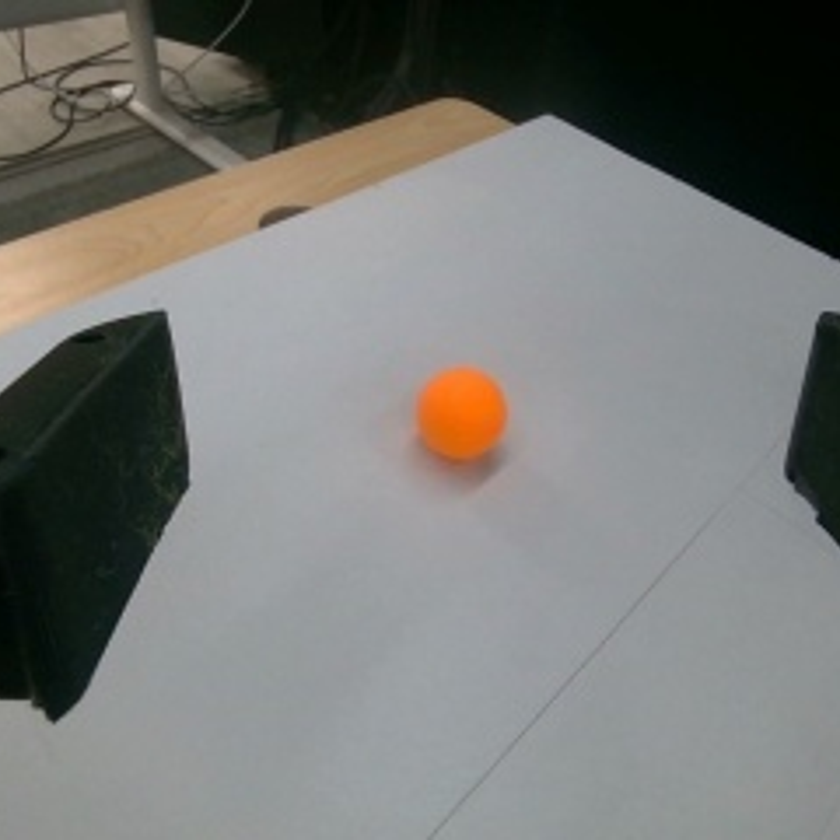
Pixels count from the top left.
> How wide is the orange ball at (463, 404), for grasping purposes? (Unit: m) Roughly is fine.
0.04 m.
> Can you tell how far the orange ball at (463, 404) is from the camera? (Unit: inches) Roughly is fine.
13 in.
